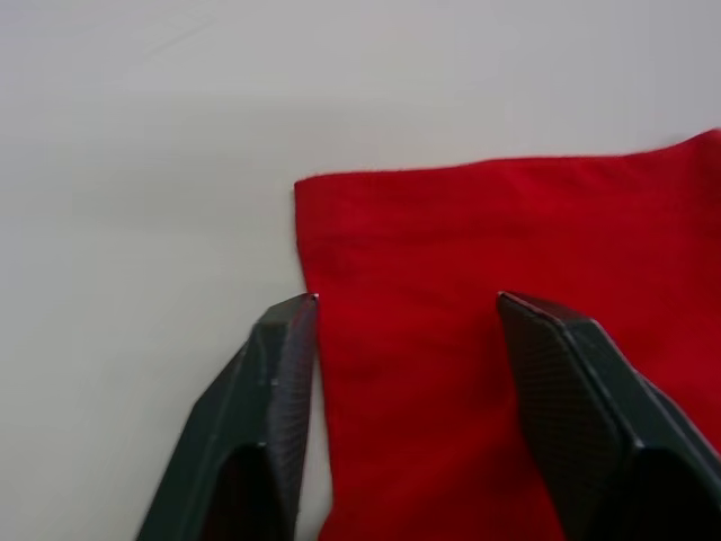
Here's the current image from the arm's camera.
Operator: What distance separates pixel x=292, y=313 from the camera (centimeters)?
Robot: 7.6 cm
Operator: I'd like the distance from the camera to pixel x=614, y=171. Use centimeters.
Robot: 12.1 cm
Operator: From this vantage point, how far off is pixel x=460, y=200 (centimeters)?
Robot: 11.8 cm
Operator: Estimate the camera's range to pixel x=418, y=207. Use centimeters.
Robot: 11.8 cm
Operator: How far into the scene is pixel x=210, y=397, counting from the camera (centimeters)?
Robot: 6.3 cm
